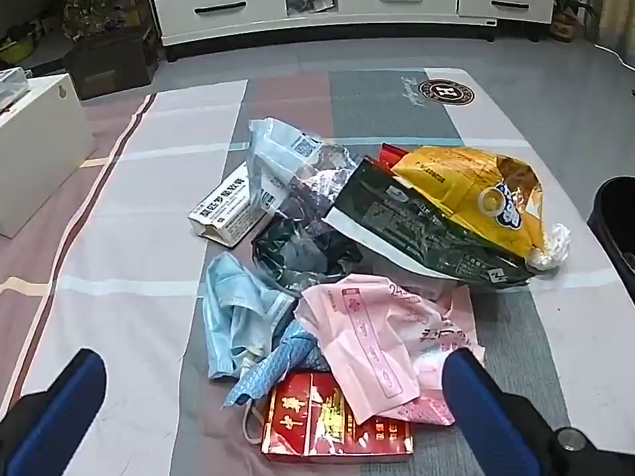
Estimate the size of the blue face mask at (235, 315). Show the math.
Actual size: about 7.7 cm
Edges: (208, 374), (254, 275)
Size in pixels = sqrt((254 - 208)^2 + (374 - 275)^2) = 109 px
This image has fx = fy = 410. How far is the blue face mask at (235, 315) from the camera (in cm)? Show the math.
Distance from the camera = focal length * actual size / size in pixels = 410 * 7.7 / 109 = 29.0 cm
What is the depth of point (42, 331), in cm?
32.3
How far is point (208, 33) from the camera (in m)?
1.763
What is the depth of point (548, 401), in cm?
23.0
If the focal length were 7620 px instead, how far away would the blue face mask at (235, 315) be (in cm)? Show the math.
Distance from the camera = focal length * actual size / size in pixels = 7620 * 7.7 / 109 = 538.3 cm
